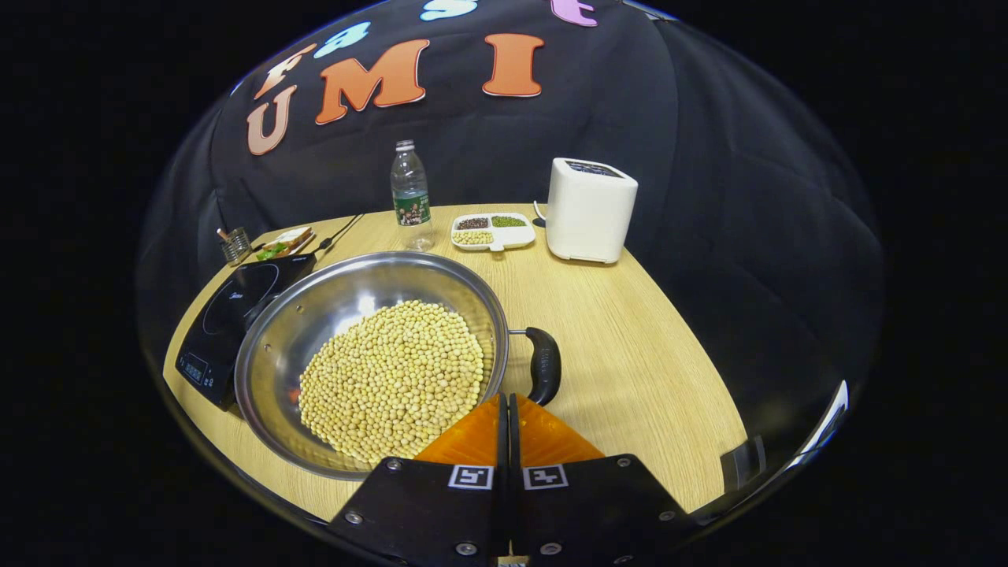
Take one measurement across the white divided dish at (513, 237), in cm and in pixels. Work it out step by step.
True size ≈ 15.8 cm
Edges: (451, 231), (534, 231)
Size in pixels = 534 - 451 = 83 px
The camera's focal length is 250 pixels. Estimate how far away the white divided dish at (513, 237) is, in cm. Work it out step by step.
Distance = focal length × true size / size in pixels = 250 × 15.8 / 83 = 47.6 cm
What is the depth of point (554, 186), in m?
0.383
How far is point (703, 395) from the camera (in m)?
0.187
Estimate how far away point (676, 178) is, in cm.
60.0
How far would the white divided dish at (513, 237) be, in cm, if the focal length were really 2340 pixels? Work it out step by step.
Distance = focal length × true size / size in pixels = 2340 × 15.8 / 83 = 445.4 cm
